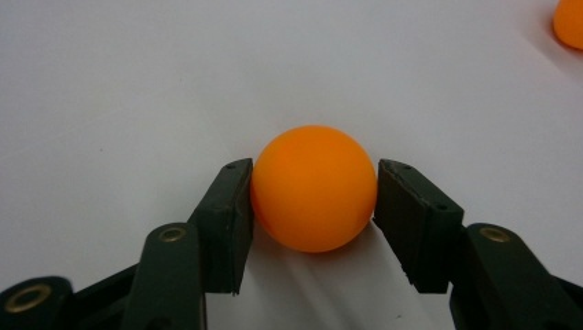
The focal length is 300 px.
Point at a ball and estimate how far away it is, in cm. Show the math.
Location: (314, 187)
Endpoints: (250, 189), (377, 189)
Size in pixels = 377 − 250 = 127 px
Actual size ≈ 3.7 cm
Depth = focal length × actual size / size in pixels = 300 × 3.7 / 127 = 8.7 cm
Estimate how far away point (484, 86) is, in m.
0.146
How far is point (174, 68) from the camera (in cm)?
13.2
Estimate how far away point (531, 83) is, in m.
0.150
